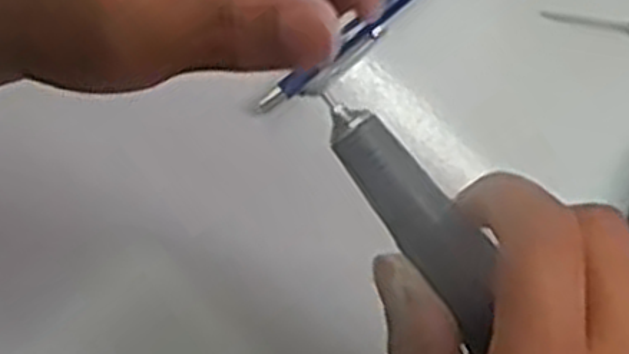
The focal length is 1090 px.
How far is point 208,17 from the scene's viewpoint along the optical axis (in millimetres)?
270

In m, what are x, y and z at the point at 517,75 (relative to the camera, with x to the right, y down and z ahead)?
(0.080, -0.040, 0.422)

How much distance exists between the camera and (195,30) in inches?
10.70

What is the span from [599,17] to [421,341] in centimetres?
19.0

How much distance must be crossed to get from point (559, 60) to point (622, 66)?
0.97 inches

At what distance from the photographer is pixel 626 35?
422mm

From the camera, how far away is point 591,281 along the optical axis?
0.865 ft

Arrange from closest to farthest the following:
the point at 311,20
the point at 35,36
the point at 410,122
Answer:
the point at 311,20
the point at 35,36
the point at 410,122

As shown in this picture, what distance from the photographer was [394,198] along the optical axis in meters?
0.302

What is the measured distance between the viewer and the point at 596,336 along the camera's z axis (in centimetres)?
25.9

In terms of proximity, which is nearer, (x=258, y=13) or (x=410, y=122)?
(x=258, y=13)

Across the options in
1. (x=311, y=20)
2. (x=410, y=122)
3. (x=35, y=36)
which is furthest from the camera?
(x=410, y=122)

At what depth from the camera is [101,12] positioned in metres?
0.285

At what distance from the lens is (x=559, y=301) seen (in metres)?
0.261

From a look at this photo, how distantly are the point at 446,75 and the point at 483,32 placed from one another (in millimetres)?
24

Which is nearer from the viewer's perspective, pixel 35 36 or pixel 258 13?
pixel 258 13

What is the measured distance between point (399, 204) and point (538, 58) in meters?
0.149

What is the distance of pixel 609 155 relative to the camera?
401 millimetres

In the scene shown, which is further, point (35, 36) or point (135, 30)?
point (35, 36)

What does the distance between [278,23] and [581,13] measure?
0.665 ft

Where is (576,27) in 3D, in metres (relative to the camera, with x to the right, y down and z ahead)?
(0.104, -0.060, 0.427)

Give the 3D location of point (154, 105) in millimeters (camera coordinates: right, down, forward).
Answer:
(-61, -27, 425)

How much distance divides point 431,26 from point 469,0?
0.75 inches
